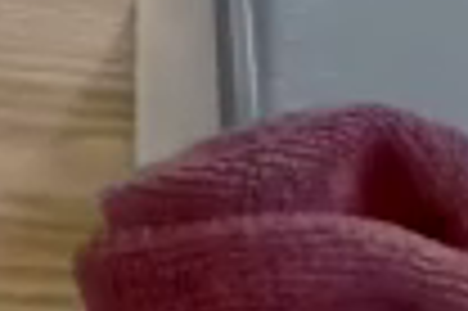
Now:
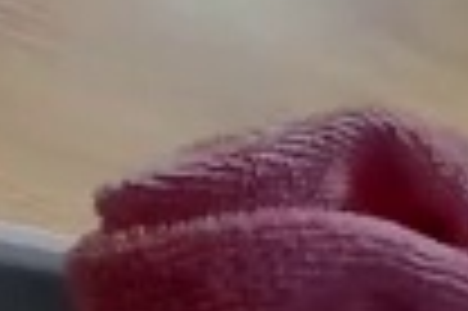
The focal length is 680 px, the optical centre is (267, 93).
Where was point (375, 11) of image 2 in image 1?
out of view
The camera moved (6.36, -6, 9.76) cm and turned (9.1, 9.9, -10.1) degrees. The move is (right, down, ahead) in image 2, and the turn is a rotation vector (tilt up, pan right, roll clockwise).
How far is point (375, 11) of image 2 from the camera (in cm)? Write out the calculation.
In image 1: out of view, so can't triangulate
Estimated depth ≈ 32.5 cm
